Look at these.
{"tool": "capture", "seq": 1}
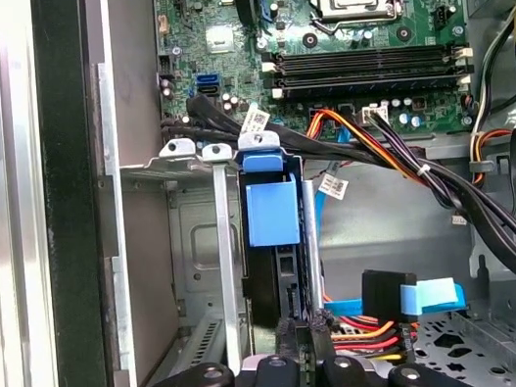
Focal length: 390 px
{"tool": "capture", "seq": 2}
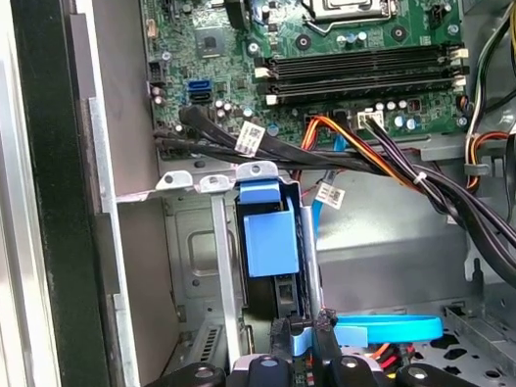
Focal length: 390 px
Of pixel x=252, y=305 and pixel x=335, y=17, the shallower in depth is pixel x=252, y=305.
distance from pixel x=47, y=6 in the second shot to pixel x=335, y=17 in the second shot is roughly 8.3 inches
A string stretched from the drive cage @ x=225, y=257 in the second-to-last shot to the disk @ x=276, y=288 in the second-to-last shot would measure 1.0 inches.
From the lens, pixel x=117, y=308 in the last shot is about 6.1 inches away.
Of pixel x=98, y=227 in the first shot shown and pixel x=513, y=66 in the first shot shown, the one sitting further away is pixel x=513, y=66 in the first shot shown.
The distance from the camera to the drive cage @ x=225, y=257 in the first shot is 6.5 inches.
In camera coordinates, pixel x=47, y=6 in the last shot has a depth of 5.6 inches.
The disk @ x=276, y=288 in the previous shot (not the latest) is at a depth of 6.6 inches.
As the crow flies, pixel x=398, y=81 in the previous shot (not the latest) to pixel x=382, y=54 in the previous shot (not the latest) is 1.4 inches.
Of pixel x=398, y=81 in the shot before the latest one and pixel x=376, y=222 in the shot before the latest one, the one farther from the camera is pixel x=376, y=222 in the shot before the latest one.
